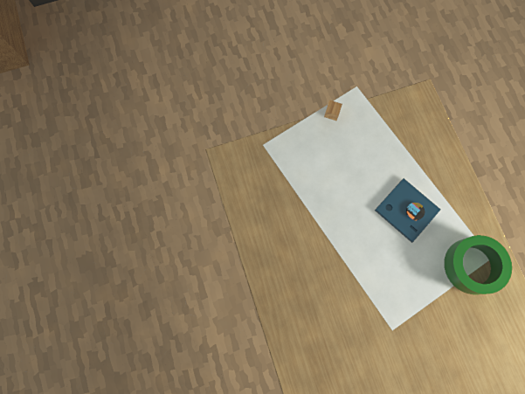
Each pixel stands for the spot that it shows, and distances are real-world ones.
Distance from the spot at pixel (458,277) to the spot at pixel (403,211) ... 16.4 centimeters
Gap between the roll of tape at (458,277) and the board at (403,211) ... 6.2 centimeters
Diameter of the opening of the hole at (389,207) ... 1.4 centimeters
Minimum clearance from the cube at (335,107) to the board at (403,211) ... 18.9 centimeters
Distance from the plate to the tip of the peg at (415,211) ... 0.7 centimeters
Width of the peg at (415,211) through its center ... 3.7 centimeters
